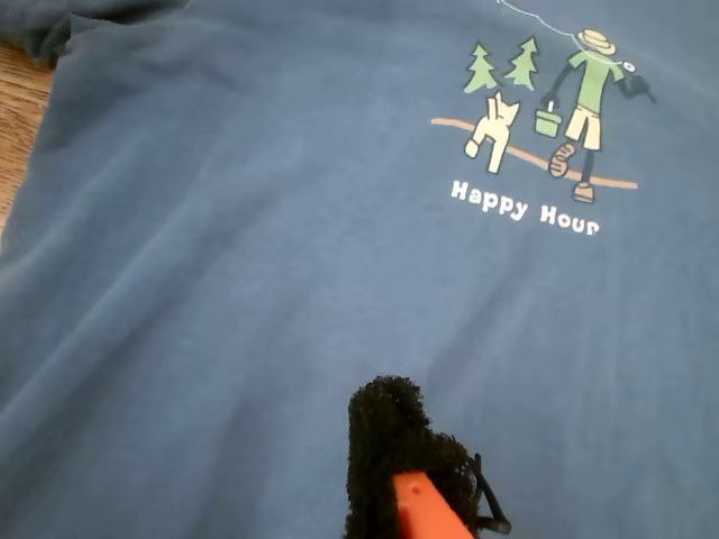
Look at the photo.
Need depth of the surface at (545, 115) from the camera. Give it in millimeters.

188 millimeters

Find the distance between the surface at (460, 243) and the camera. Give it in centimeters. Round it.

17 centimeters

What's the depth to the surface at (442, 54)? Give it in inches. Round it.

8 inches

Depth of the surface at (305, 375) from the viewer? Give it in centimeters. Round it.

15 centimeters

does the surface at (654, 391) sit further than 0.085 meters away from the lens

yep

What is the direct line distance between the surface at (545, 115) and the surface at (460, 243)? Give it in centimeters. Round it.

8 centimeters

